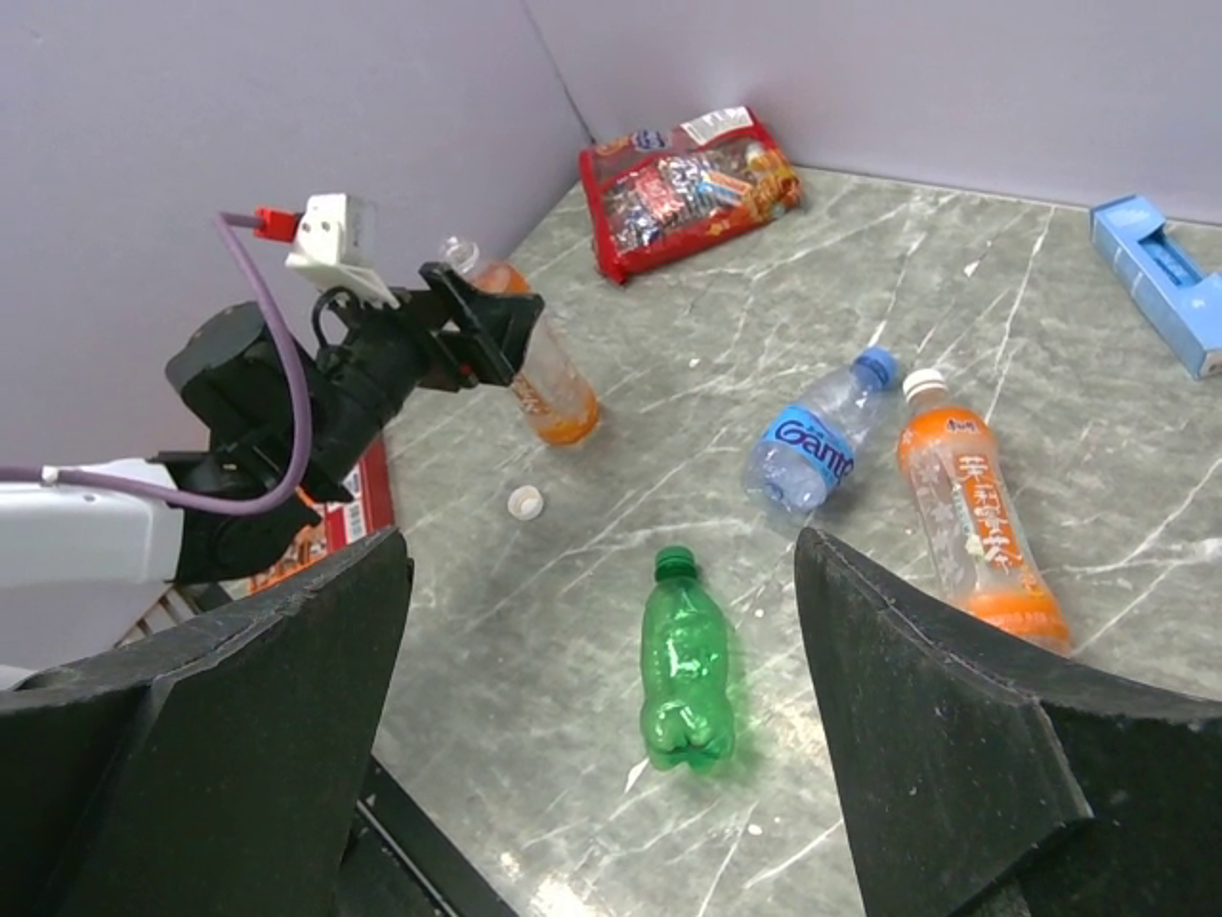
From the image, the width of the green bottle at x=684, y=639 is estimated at 0.057 m.
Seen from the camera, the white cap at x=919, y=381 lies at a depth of 0.548 m.
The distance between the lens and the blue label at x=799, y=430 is 0.532 m.
